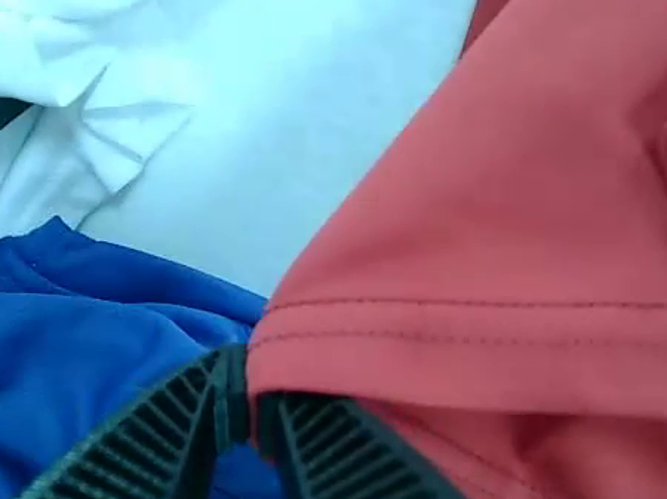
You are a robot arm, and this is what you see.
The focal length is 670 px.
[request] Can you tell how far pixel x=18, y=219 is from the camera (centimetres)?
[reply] Pixel x=18, y=219 sits about 19.9 centimetres away.
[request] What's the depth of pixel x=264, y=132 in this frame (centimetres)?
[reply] Approximately 19.3 centimetres.
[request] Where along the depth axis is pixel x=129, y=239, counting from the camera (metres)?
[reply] Depth: 0.211 metres.
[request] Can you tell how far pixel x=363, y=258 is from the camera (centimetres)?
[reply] It's 13.0 centimetres away.
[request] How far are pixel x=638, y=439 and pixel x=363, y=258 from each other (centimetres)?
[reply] roughly 7.4 centimetres
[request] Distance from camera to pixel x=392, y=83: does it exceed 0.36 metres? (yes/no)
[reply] No.
